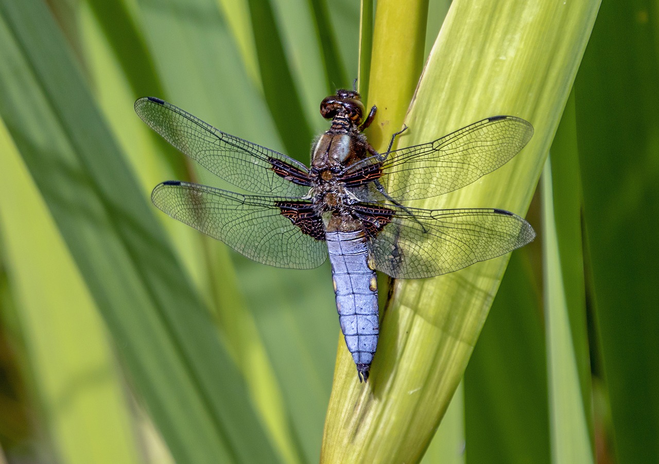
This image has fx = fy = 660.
**Question:** how much further back is pixel (147, 153) compared to pixel (389, 62)
[A] 4.0 in
[B] 1.9 in
[C] 0.9 in
[D] 8.5 in
**Answer:** [B]

**Question:** I'm wondering how far pixel (246, 165) is from the dragonfly near (346, 204). I need it in inches.
**Answer:** 0.9 in

**Question:** Is the dragonfly near (346, 204) less than 9 in away from where the picture was taken?
[A] No
[B] Yes
**Answer:** [B]

